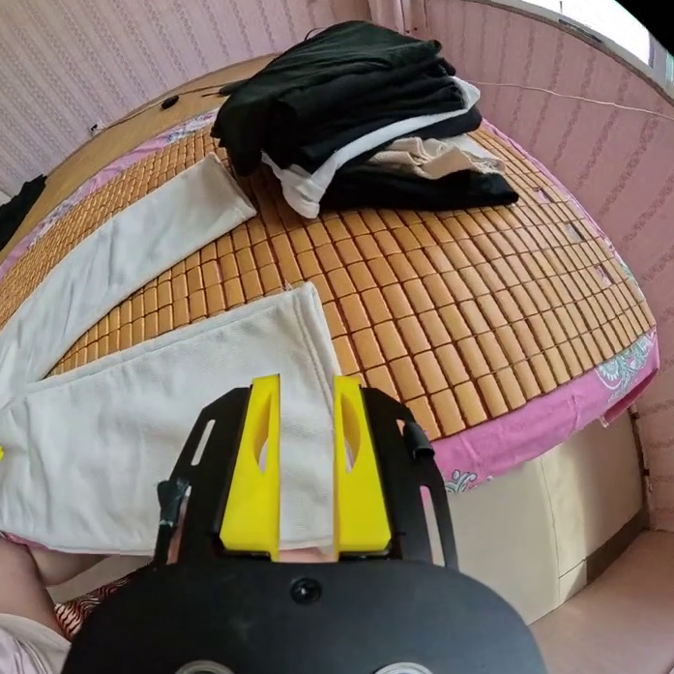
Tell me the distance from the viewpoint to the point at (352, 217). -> around 30.4 cm
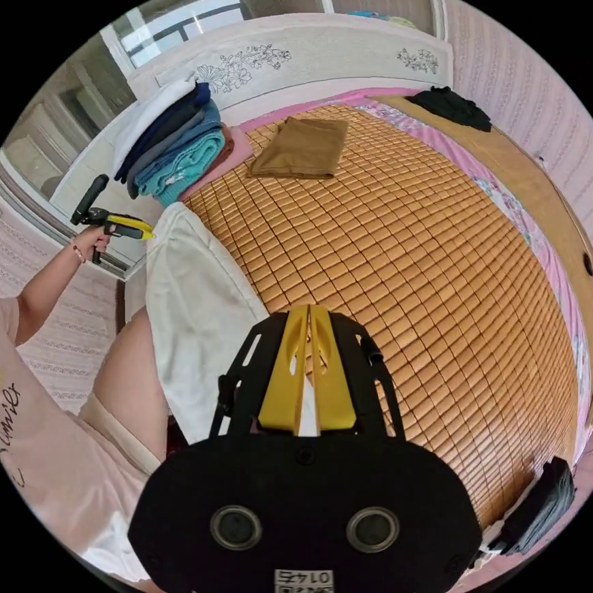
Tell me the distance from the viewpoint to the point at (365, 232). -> around 31.4 cm
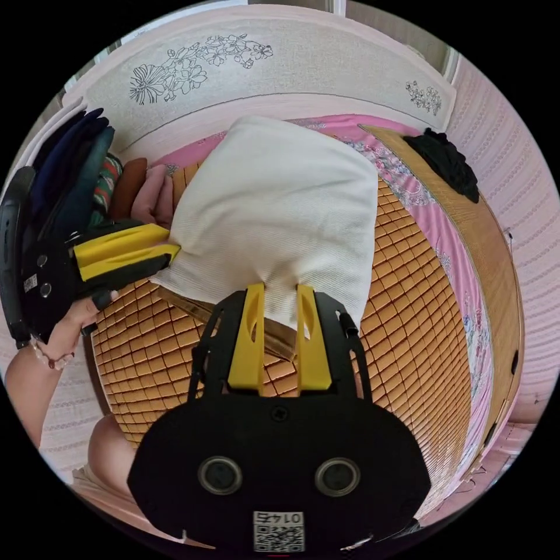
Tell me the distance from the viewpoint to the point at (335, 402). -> around 4.6 cm
